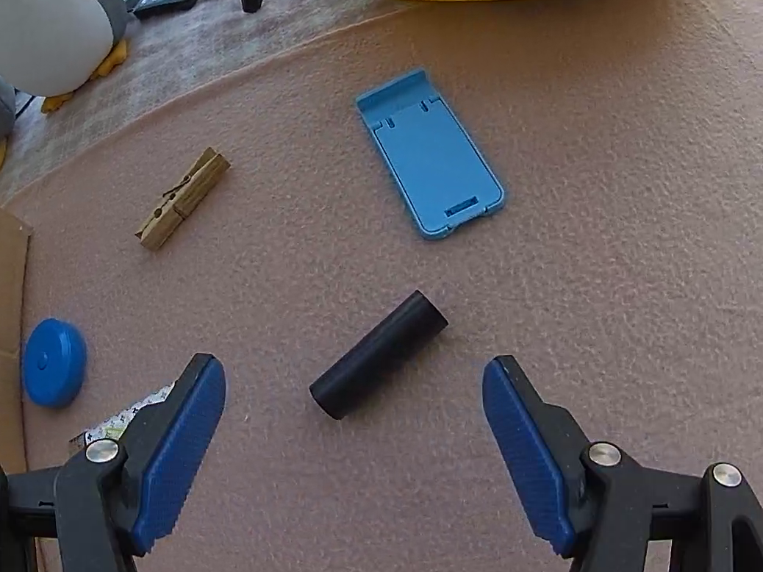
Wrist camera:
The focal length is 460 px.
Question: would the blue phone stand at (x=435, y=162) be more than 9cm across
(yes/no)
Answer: no

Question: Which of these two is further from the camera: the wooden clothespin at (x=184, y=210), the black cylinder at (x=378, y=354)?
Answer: the wooden clothespin

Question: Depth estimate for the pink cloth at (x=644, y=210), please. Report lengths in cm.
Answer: ~15.0cm

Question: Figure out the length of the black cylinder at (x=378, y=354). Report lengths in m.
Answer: ~0.052m

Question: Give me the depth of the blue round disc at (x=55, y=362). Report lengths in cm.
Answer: ~19.6cm

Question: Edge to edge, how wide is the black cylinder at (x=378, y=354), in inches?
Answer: ~0.6in

